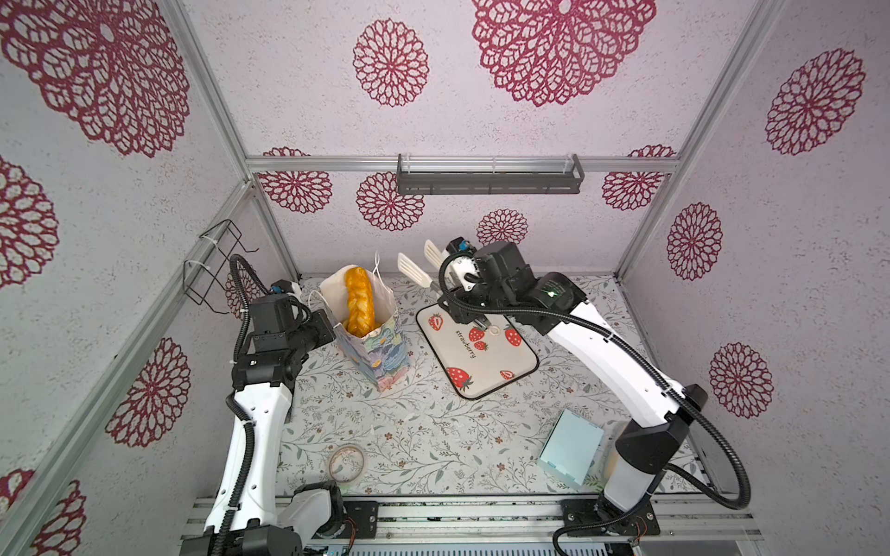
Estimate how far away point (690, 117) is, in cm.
86.6
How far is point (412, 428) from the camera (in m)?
0.89
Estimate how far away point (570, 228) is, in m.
1.15
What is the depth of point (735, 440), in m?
0.81
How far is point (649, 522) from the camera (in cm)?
74.7
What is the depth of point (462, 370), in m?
0.99
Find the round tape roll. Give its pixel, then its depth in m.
(346, 463), 0.836 m
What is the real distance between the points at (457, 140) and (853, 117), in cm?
73.8
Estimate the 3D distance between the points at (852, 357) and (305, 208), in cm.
127.8
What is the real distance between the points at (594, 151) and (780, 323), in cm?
58.5
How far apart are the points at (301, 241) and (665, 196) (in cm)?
115.1
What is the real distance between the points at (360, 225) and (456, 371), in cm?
56.2
